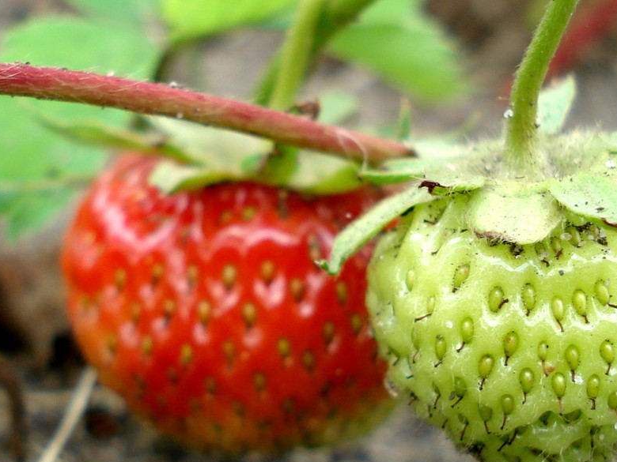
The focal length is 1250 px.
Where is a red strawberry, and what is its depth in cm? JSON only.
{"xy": [224, 310], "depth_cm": 10.7}
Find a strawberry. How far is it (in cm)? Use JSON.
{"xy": [541, 300], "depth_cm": 8.3}
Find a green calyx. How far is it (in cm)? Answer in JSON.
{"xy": [524, 189], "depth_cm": 8.6}
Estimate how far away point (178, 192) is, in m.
0.113
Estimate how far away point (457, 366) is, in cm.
8.4
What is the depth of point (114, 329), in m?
0.113
